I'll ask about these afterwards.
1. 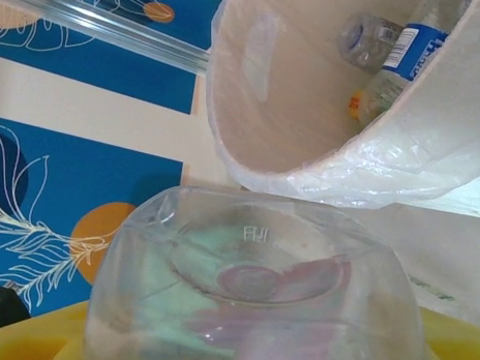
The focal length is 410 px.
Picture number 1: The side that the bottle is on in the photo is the right.
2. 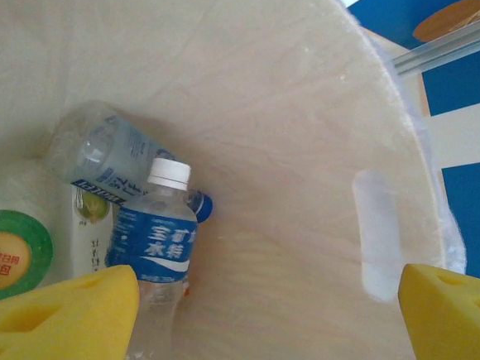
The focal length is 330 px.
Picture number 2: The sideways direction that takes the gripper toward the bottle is left.
